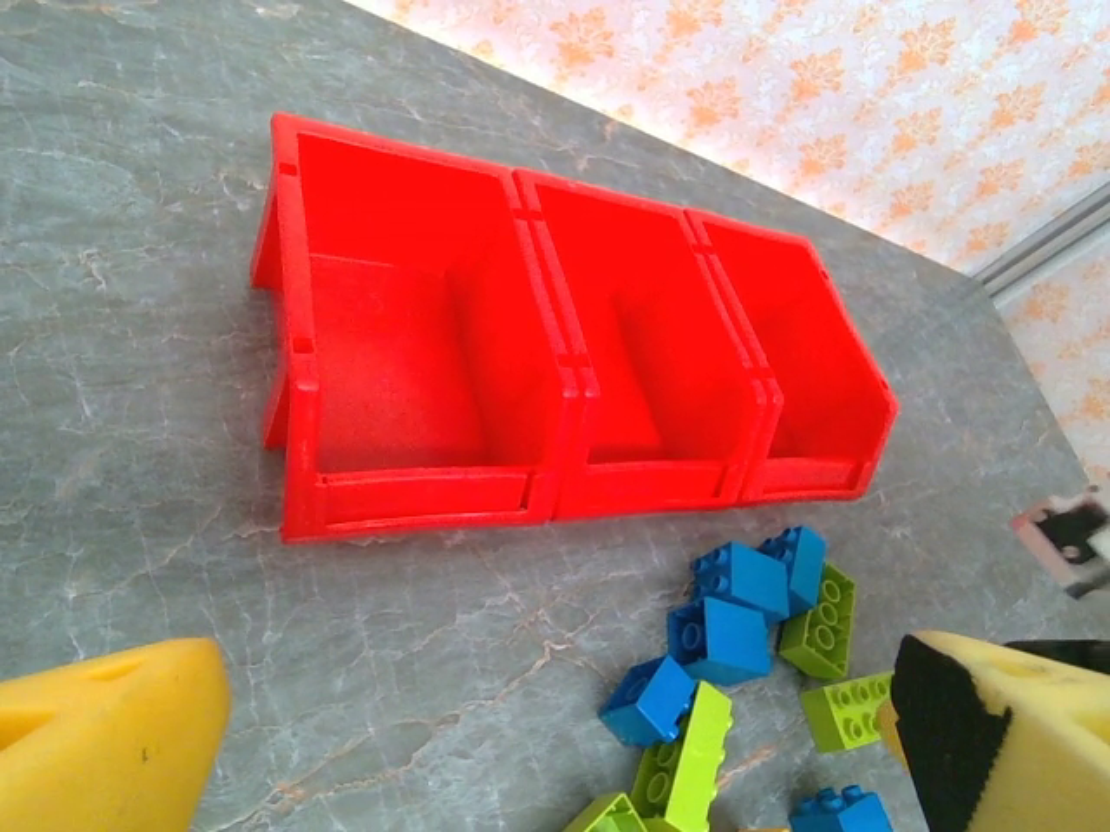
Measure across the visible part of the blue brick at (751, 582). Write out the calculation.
Physical span ≈ 5.2 cm
Edge pixels: (692, 562), (787, 595)
Apparent span = sqrt((787 - 692)^2 + (595 - 562)^2) = 101 px
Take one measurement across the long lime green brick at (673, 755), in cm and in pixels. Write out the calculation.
Physical span ≈ 3.3 cm
Edge pixels: (648, 750), (719, 766)
Apparent span = sqrt((719 - 648)^2 + (766 - 750)^2) = 73 px
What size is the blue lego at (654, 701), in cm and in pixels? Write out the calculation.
Physical span ≈ 4.2 cm
Edge pixels: (625, 742), (680, 666)
Apparent span = sqrt((680 - 625)^2 + (742 - 666)^2) = 94 px
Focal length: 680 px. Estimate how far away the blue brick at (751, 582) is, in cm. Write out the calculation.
Depth = focal length * physical span / apparent span = 680 * 5.2 / 101 = 35.0 cm
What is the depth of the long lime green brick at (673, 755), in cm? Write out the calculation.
Depth = focal length * physical span / apparent span = 680 * 3.3 / 73 = 30.7 cm
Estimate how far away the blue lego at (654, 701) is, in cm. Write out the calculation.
Depth = focal length * physical span / apparent span = 680 * 4.2 / 94 = 30.4 cm
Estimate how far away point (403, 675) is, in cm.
28.3
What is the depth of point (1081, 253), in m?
0.792
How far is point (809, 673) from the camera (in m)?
0.378
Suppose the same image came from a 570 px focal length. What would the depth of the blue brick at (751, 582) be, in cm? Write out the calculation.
Depth = focal length * physical span / apparent span = 570 * 5.2 / 101 = 29.3 cm
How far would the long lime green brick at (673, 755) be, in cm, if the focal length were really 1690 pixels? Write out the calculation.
Depth = focal length * physical span / apparent span = 1690 * 3.3 / 73 = 76.4 cm
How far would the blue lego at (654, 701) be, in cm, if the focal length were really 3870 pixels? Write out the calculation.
Depth = focal length * physical span / apparent span = 3870 * 4.2 / 94 = 172.9 cm
